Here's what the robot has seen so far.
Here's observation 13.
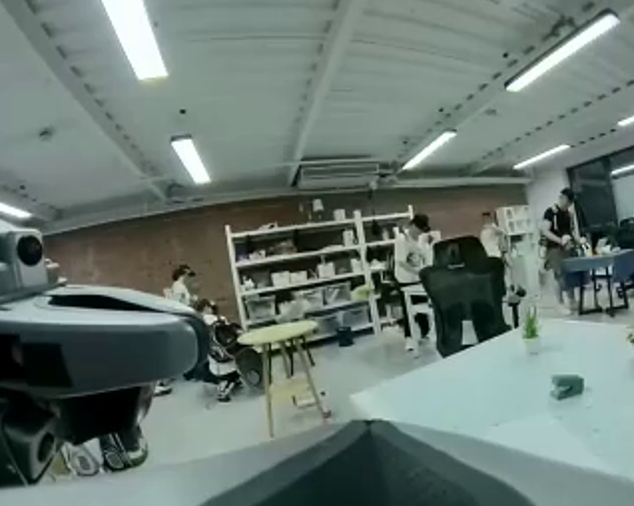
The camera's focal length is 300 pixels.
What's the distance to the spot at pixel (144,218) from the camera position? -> 5.00 metres.
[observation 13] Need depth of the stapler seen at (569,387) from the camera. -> 0.41 metres.
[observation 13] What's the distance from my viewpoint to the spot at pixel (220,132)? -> 3.61 metres.
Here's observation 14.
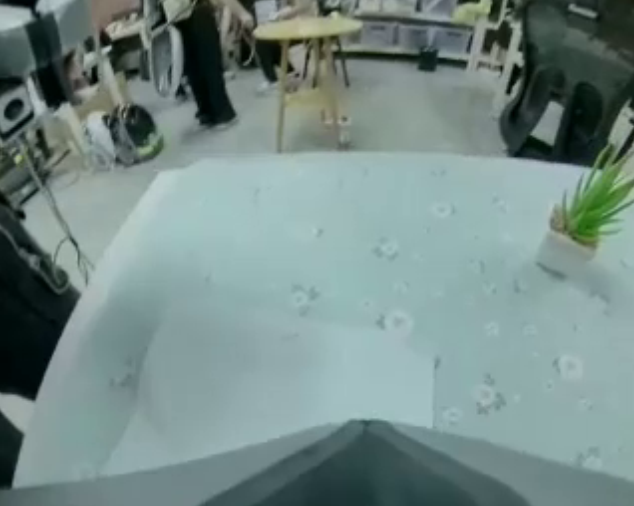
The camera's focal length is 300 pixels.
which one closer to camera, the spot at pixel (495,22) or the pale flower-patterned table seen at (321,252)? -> The pale flower-patterned table seen at (321,252).
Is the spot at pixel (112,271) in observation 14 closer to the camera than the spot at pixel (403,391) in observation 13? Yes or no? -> Yes.
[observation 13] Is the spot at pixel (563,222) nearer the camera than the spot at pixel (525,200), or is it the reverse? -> The spot at pixel (563,222).
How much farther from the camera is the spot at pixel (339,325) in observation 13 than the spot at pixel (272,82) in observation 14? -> 1.69 metres.
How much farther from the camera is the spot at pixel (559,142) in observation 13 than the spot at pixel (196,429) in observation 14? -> 4.30 metres.
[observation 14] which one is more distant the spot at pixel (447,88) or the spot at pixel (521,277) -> The spot at pixel (447,88).
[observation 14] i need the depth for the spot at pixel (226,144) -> 2.26 metres.
